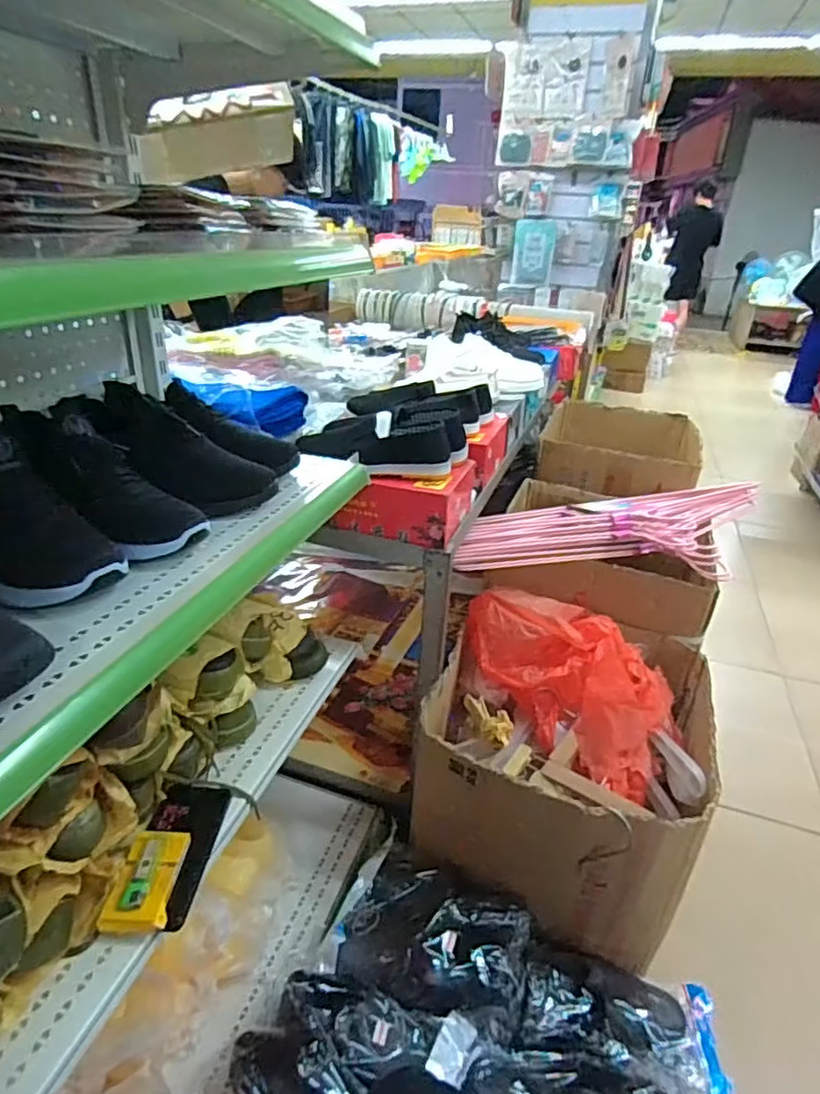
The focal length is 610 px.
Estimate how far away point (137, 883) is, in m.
0.611
